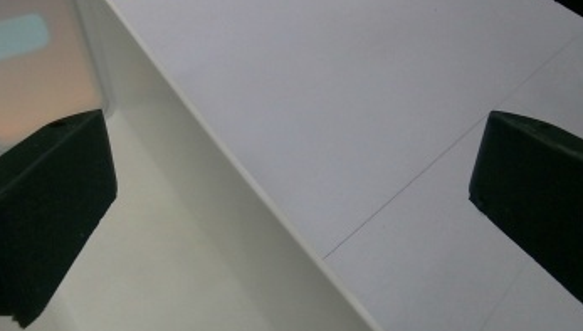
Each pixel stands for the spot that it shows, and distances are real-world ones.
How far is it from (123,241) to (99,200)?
141 millimetres

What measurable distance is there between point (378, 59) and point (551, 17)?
0.974ft

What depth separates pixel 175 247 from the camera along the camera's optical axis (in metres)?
0.210

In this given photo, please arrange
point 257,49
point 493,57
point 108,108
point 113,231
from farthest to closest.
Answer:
point 493,57
point 257,49
point 108,108
point 113,231

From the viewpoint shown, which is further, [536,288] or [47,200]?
[536,288]

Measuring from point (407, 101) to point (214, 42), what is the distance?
0.180 meters

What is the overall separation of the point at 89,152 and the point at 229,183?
0.082m

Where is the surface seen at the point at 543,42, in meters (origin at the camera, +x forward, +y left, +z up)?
(0.444, -0.297, 0.146)

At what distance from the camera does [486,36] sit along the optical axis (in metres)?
0.423

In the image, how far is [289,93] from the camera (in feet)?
0.997

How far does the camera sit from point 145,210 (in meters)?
0.218

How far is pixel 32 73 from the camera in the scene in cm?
20.5

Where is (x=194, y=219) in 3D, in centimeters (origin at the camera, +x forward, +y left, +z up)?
(22.0, 6.0, -3.3)

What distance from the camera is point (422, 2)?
0.433 meters

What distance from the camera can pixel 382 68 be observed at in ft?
1.148

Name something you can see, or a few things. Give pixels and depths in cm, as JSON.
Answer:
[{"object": "slab", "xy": [10, 61], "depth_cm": 19.3}]

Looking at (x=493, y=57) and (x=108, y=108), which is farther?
(x=493, y=57)

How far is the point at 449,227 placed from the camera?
0.878 feet
